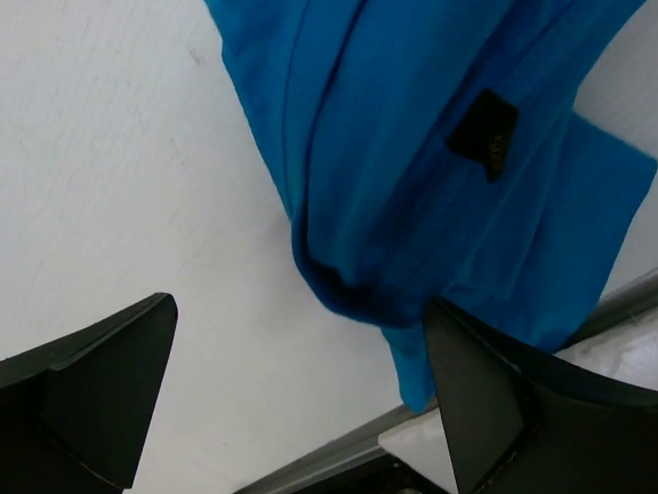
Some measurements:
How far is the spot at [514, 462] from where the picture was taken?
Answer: 83 mm
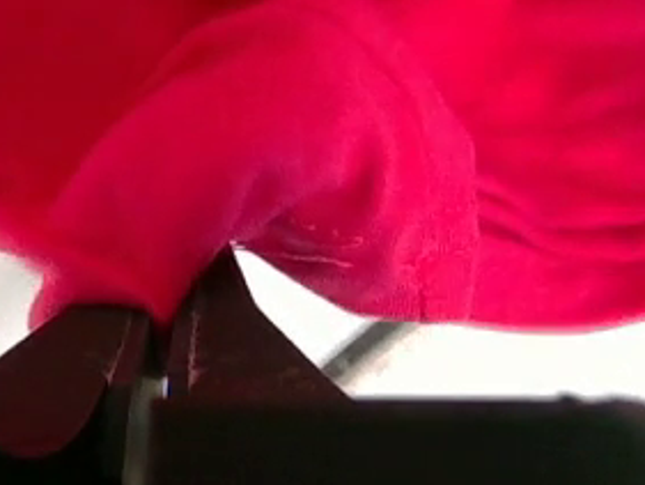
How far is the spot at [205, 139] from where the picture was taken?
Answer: 114 mm
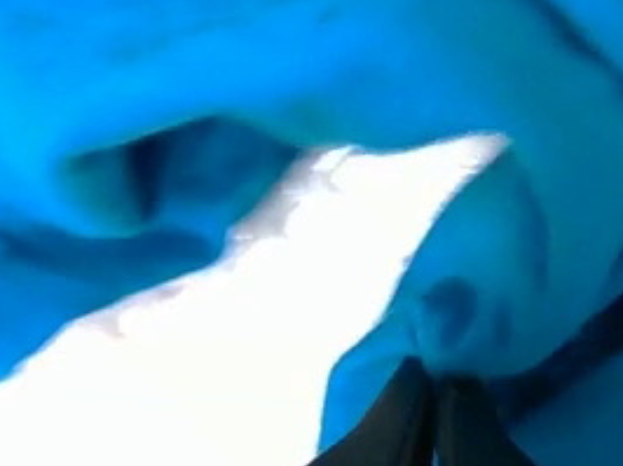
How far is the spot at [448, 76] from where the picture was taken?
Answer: 137 mm
